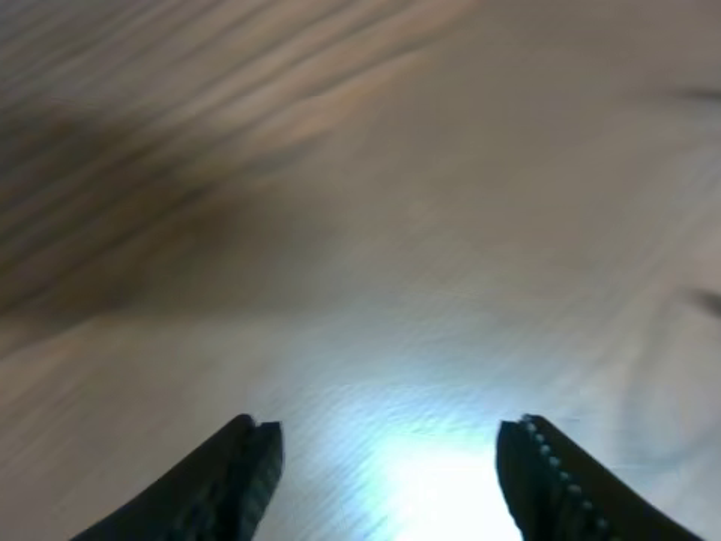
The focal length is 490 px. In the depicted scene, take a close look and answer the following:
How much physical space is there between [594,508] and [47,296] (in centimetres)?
21.0

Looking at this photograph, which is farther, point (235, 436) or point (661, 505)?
point (661, 505)

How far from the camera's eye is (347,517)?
0.696 ft

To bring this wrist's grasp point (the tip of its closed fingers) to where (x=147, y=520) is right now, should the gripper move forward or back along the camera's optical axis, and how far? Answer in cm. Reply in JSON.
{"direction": "back", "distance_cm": 3.8}

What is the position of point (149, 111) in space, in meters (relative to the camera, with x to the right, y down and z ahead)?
(-0.089, -0.067, 0.213)

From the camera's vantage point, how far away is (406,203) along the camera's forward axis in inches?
8.96

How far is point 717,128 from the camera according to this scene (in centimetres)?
26.1

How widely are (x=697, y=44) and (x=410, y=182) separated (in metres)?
0.193

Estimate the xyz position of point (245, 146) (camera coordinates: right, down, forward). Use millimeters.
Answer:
(-50, -54, 218)

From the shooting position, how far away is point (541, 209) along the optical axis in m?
0.239

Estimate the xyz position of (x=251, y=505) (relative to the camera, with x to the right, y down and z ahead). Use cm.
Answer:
(-2.0, 4.3, 9.0)

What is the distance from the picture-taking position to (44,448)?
19.6 centimetres

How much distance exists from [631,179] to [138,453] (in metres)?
0.267

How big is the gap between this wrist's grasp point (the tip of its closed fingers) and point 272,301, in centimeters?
12.8

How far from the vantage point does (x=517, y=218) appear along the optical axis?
0.236 meters

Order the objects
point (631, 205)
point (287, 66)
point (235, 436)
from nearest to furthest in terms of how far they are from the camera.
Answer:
point (235, 436) → point (287, 66) → point (631, 205)

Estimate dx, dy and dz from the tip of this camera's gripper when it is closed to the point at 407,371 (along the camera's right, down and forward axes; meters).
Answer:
(0.017, 0.012, 0.127)

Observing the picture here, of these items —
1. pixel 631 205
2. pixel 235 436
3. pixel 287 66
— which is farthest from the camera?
pixel 631 205

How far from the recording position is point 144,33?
0.215 metres

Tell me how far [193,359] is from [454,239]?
5.02 inches

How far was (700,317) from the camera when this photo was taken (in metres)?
0.250

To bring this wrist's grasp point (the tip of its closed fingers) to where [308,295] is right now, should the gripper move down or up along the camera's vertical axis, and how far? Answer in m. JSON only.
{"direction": "up", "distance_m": 0.023}

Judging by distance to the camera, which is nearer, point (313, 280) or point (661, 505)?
point (313, 280)

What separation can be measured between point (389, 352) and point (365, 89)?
123 millimetres

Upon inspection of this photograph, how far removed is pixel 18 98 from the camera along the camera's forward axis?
8.06 inches

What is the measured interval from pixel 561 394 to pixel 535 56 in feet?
0.564

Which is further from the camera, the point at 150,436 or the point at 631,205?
the point at 631,205
